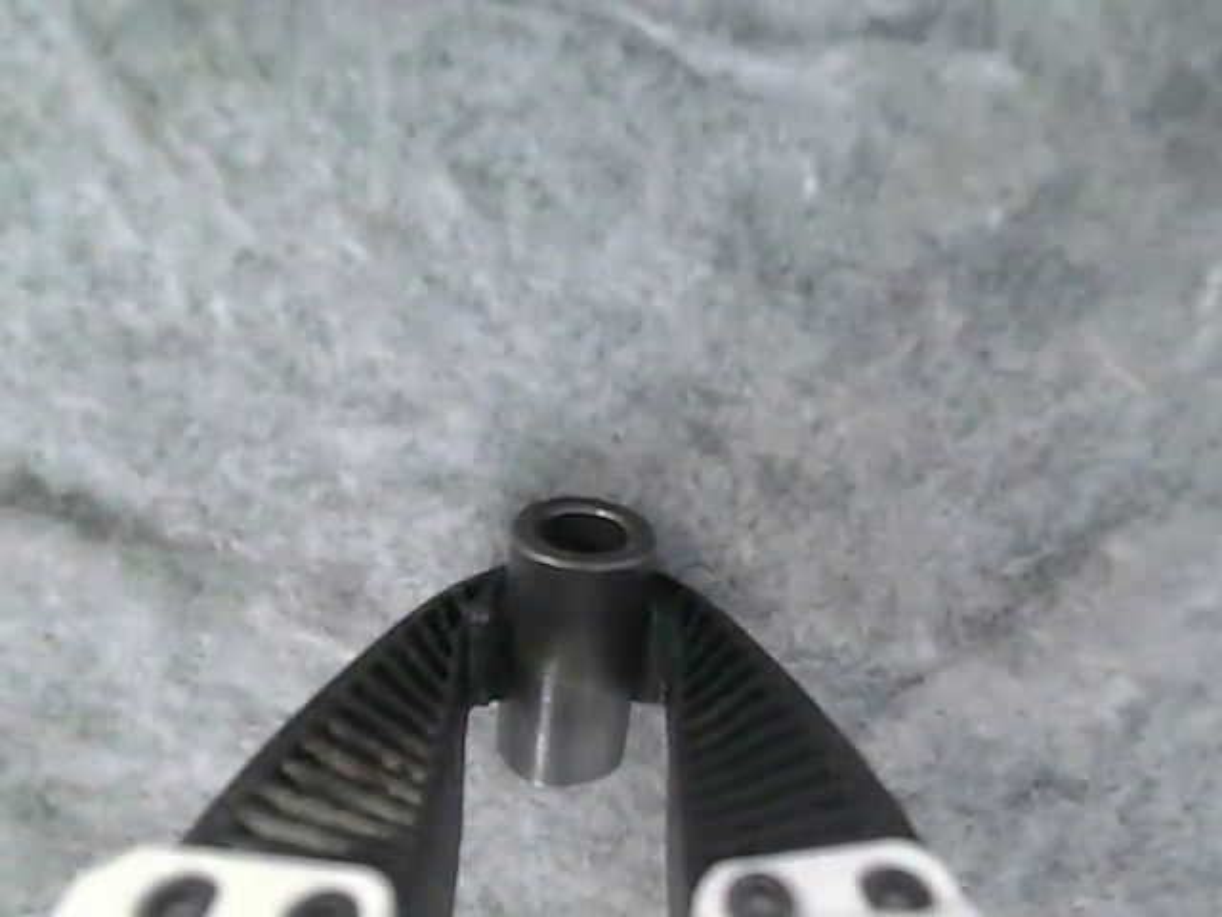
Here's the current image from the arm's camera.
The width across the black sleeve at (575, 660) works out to two centimetres.
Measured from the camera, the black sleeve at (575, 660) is eleven centimetres away.
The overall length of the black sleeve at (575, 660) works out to four centimetres.
